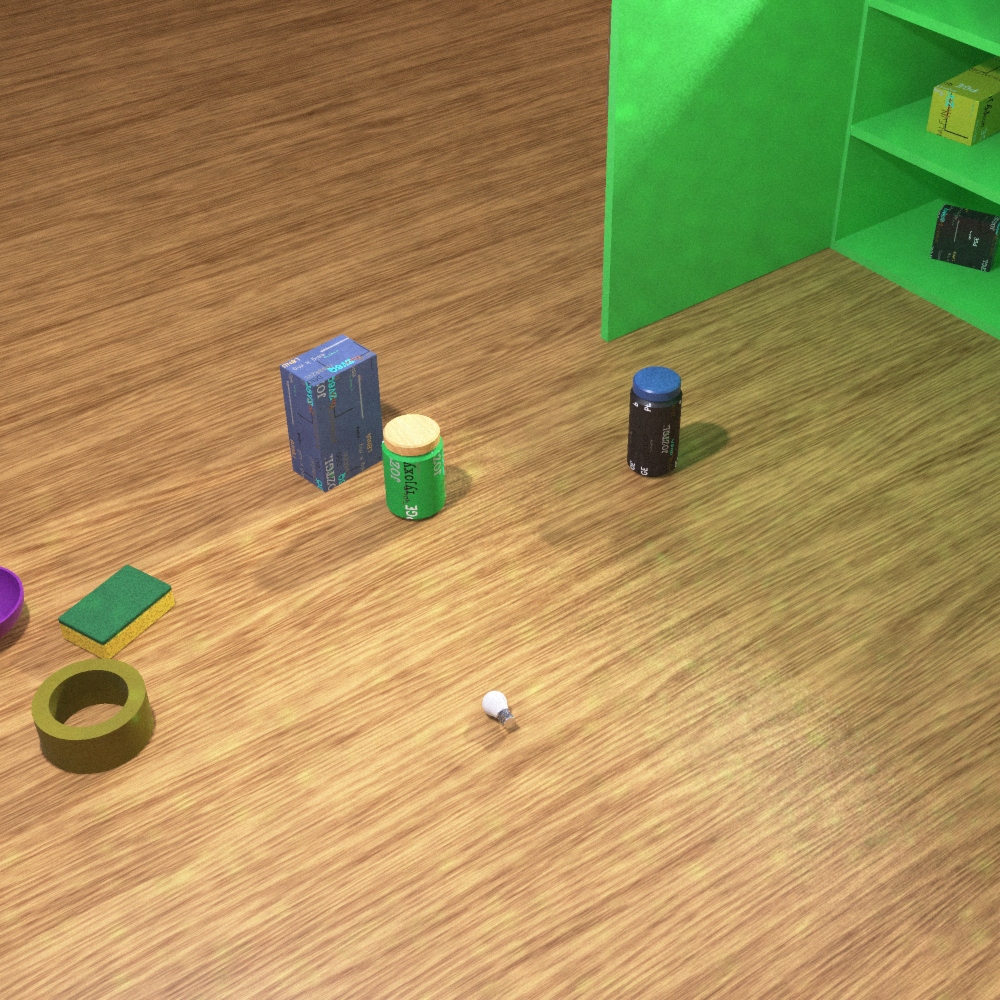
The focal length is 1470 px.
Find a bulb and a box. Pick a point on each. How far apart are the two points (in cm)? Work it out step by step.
Bulb: pixel (498, 708), depth ≈ 144.4 cm
Box: pixel (333, 411), depth ≈ 169.2 cm
Offset in the image plane ≈ 36.0 cm
Depth offset = 169.2 − 144.4 = 24.8 cm
Total distance = √(offset in the image plane² + depth offset²) = √(36.0² + 24.8²) = 43.7 cm
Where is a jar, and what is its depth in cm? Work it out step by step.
Location: (413, 466)
Opposite edges: (410, 414), (417, 518)
Size in the image = √((417 − 410)² + (518 − 414)²) = 104 px
Actual size ≈ 11.9 cm
Depth = focal length × actual size / size in the image = 1470 × 11.9 / 104 = 168.2 cm
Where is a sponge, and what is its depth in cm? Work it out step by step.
Location: (116, 612)
Opposite edges: (76, 644), (156, 578)
Size in the image = √((156 − 76)² + (644 − 578)²) = 104 px
Actual size ≈ 10.9 cm
Depth = focal length × actual size / size in the image = 1470 × 10.9 / 104 = 154.1 cm
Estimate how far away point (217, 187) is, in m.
2.369
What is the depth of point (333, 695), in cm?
148.8
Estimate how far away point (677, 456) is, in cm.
176.1
